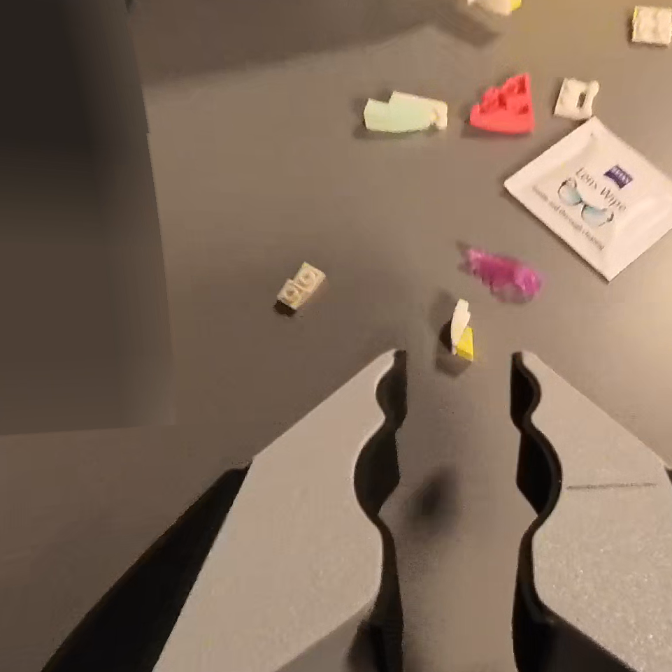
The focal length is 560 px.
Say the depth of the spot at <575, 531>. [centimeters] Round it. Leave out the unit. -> 7
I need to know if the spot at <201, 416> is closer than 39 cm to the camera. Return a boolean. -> True
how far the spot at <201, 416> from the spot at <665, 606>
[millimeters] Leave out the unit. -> 156
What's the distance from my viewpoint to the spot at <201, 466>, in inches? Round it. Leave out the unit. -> 7
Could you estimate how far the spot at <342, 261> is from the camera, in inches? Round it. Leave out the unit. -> 8
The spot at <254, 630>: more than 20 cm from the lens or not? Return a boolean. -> False
